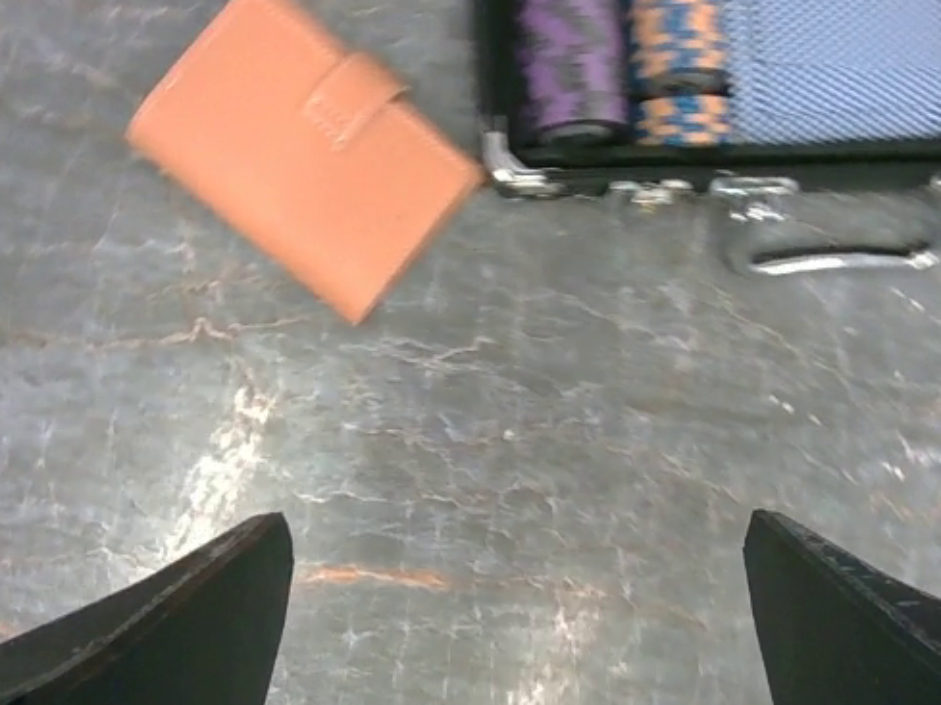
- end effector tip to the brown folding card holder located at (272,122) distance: 21.4 cm
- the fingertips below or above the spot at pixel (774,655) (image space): above
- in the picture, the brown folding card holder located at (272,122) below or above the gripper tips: above
